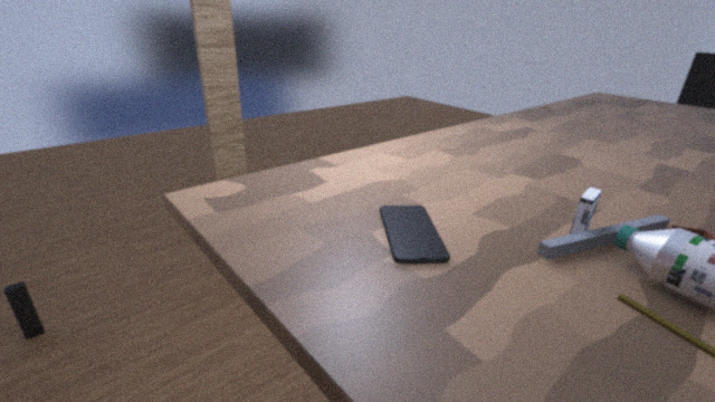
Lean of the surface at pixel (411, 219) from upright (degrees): 90
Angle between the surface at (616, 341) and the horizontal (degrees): 0
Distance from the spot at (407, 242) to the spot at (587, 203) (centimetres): 24.6
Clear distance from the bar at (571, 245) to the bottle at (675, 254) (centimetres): 2.3
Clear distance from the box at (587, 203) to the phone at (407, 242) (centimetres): 18.5
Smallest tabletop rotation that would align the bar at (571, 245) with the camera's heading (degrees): 67
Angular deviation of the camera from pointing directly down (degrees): 64
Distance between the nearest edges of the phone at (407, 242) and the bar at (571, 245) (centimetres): 12.1
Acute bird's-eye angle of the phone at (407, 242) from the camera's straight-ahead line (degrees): 6
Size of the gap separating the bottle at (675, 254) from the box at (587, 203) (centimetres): 4.3
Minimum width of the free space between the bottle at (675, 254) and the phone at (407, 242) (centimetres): 20.6
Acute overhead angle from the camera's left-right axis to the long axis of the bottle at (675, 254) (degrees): 57
